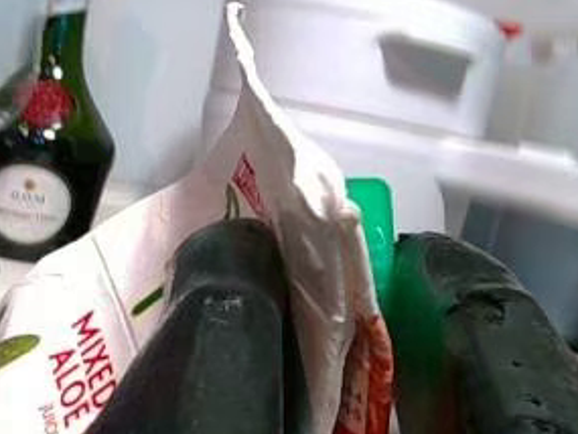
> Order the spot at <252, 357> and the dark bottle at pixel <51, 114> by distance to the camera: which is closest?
The spot at <252, 357>.
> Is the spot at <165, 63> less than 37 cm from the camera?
No
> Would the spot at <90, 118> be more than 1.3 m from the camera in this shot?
No
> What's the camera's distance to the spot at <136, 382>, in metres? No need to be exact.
0.07 m from the camera.
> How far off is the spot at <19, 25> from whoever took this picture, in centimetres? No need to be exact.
Roughly 55 cm.
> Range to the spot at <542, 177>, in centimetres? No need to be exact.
Around 45 cm.
